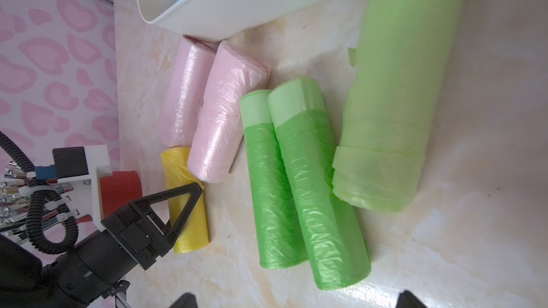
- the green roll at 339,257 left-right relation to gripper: right
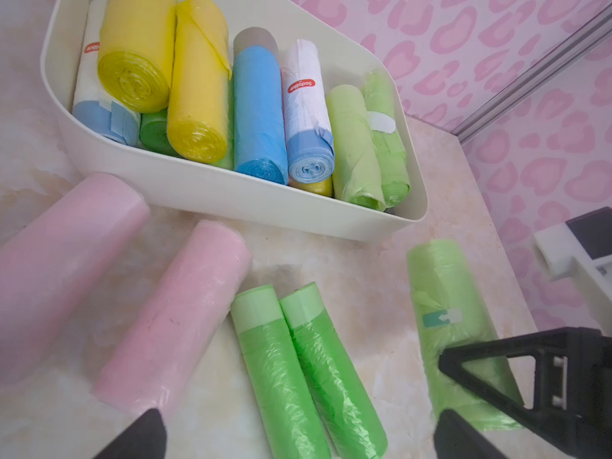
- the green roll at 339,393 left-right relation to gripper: right
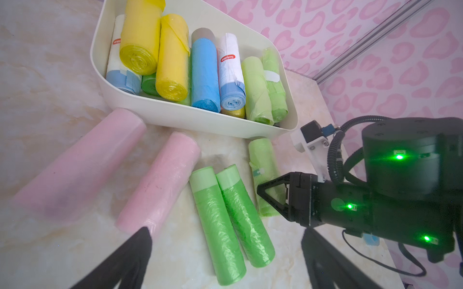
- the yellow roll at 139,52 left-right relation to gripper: left
